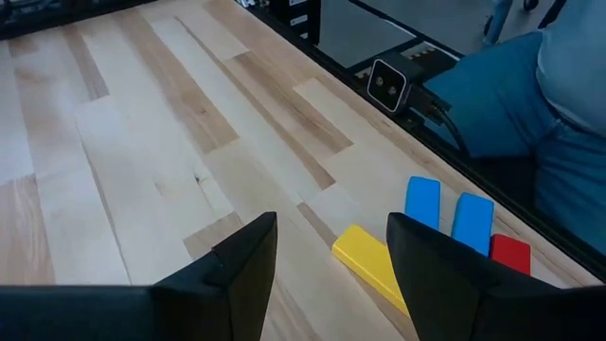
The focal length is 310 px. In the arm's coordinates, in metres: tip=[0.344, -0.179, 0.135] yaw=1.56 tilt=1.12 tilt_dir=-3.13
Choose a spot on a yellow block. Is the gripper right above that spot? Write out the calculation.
Yellow block: at (372, 262)
Going straight down, the gripper lands at: (333, 333)
Gap right in the image ≈ 0.030 m
Gap up in the image ≈ 0.040 m
Image right, in the arm's axes = (cos(yaw), sin(yaw)) = (cos(1.56), sin(1.56)) = (0.011, 1.000)
Image up, in the arm's axes = (-sin(yaw), cos(yaw)) = (-1.000, 0.011)
Move = gap right × image right + gap up × image up = 0.030 × (0.011, 1.000) + 0.040 × (-1.000, 0.011) = (-0.040, 0.030) m
Target = tip + move = (0.344, -0.179) + (-0.040, 0.030) = (0.304, -0.149) m
Distance to move = √((-0.040)² + 0.030²) = 0.050 m
Lined up (within 0.02 m)? 0.050 ≥ 0.02, so no
